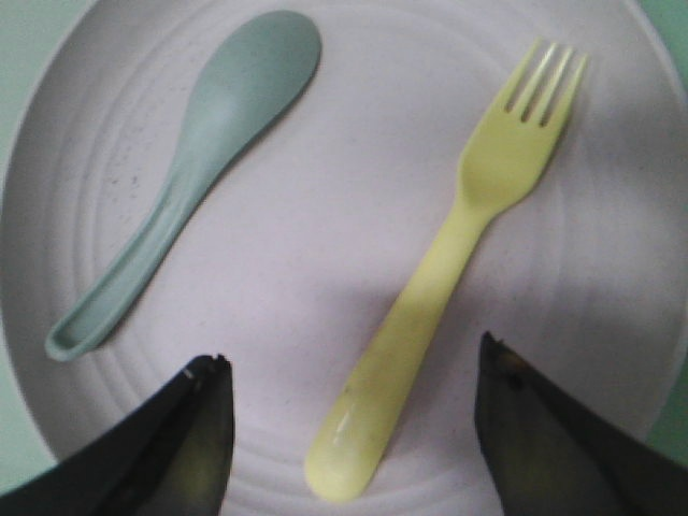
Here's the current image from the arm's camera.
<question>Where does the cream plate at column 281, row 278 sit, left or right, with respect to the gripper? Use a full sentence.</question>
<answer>With respect to the fingers, the cream plate is located on the left.</answer>
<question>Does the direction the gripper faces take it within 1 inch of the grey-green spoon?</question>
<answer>no</answer>
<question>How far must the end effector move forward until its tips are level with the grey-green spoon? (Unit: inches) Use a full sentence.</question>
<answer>Depth-wise, along the approach, the grey-green spoon lies in front of the fingers by 3.7 inches.</answer>
